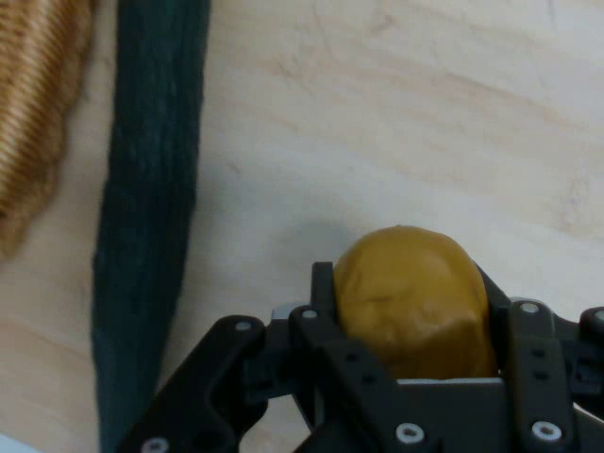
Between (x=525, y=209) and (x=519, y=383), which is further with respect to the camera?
(x=525, y=209)

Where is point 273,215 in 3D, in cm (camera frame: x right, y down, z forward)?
(-1.2, -0.4, 24.0)

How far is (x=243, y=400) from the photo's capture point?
5.40 inches

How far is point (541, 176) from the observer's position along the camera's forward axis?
0.231 m

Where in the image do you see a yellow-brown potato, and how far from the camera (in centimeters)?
(408, 303), 14.8 centimeters

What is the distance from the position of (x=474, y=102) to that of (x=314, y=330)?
0.473 feet

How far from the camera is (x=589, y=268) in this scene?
0.738 ft

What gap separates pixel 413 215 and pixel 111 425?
0.142 meters

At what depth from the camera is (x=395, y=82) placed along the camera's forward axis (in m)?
0.241

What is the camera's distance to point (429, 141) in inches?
9.32

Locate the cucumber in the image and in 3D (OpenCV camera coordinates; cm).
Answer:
[151,216], at (-5.7, -0.3, 21.4)

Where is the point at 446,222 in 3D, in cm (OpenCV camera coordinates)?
(5.9, -0.1, 23.2)

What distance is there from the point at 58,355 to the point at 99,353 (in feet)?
0.124

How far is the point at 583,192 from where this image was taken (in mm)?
228

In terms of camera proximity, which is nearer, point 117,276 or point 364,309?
point 364,309

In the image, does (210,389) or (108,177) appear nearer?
(210,389)

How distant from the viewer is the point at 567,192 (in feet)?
0.751

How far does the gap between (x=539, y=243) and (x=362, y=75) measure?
9.9cm

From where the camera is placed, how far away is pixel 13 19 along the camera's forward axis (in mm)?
224
